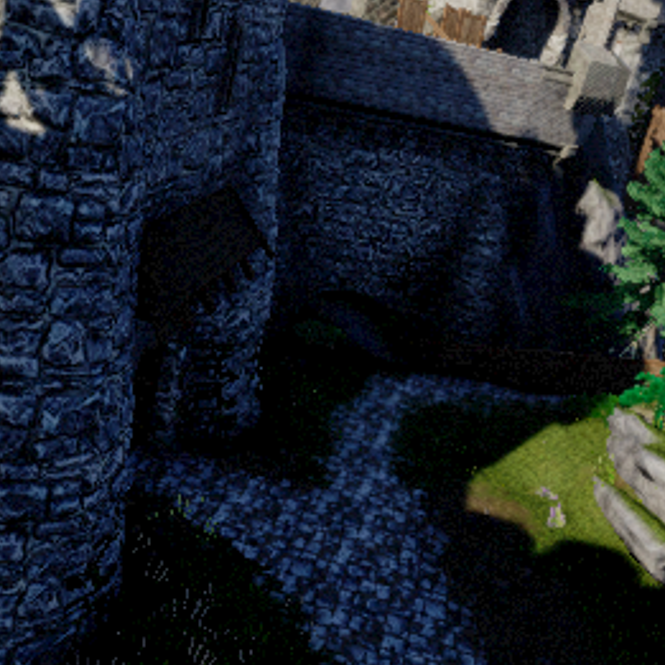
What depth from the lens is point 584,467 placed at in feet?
71.4

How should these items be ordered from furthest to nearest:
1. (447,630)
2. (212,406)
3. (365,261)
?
(365,261) > (212,406) > (447,630)

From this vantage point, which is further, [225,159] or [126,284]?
[225,159]

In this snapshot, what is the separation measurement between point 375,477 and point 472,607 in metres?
4.62

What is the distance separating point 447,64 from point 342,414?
11.9 meters

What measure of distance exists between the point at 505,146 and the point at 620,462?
39.8 feet

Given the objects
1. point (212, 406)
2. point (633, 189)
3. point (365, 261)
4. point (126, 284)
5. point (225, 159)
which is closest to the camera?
point (126, 284)

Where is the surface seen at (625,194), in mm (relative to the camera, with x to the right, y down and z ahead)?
(18273, -8705, 50157)

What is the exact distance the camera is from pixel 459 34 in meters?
29.8

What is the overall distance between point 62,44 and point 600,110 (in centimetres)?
2243

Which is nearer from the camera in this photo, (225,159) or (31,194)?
(31,194)

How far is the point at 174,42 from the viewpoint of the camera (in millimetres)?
13049

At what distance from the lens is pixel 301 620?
15.5 meters

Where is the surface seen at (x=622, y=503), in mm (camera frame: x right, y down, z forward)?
(6977, 4031, 19783)

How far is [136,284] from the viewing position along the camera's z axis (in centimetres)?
1311

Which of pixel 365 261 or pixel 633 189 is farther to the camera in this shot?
pixel 365 261

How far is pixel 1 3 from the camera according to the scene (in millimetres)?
10152

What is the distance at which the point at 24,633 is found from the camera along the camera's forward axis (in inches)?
503

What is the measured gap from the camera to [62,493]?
1215cm

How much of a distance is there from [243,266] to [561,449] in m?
10.6

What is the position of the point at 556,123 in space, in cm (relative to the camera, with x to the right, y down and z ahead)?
(796, -748, 2841)

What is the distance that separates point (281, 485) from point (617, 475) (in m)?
8.82

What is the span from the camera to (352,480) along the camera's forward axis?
20.3 metres
